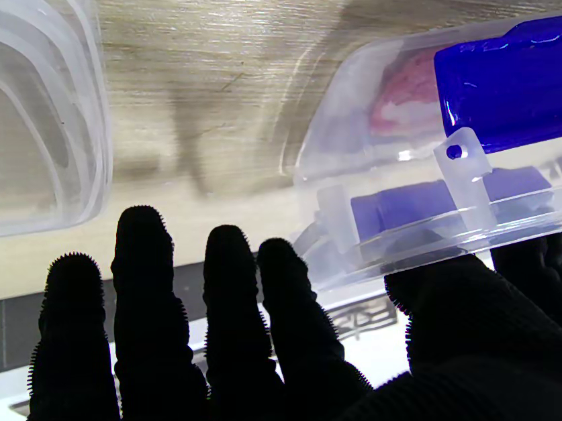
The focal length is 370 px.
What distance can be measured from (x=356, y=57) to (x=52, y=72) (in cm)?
8.9

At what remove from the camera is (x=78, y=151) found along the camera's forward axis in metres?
0.134

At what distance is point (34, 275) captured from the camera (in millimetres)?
306

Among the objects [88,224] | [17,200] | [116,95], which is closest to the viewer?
[116,95]

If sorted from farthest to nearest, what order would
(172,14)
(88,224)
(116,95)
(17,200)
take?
(88,224) → (17,200) → (116,95) → (172,14)

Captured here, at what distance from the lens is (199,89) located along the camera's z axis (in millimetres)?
117

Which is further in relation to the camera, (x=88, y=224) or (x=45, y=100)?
(x=88, y=224)

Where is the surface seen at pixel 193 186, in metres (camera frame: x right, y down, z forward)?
(-0.047, -0.013, 0.197)

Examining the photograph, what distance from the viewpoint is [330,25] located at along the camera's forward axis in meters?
0.104

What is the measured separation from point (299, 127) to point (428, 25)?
63 millimetres

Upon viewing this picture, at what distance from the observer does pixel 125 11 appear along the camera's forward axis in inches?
3.23

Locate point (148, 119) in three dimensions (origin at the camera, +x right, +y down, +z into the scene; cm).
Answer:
(-4.6, -3.1, 12.6)

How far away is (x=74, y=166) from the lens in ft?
0.469

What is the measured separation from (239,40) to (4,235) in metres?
0.180

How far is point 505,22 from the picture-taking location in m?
0.122

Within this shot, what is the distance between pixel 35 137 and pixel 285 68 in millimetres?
85

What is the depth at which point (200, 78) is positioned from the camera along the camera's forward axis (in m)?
0.112

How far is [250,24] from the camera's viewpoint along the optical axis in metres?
0.096

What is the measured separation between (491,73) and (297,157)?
106 millimetres

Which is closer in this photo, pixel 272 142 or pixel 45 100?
pixel 45 100

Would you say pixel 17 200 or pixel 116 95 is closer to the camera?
pixel 116 95

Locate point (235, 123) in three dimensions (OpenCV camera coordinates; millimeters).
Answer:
(-18, -34, 144)

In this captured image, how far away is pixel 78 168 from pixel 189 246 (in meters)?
0.209
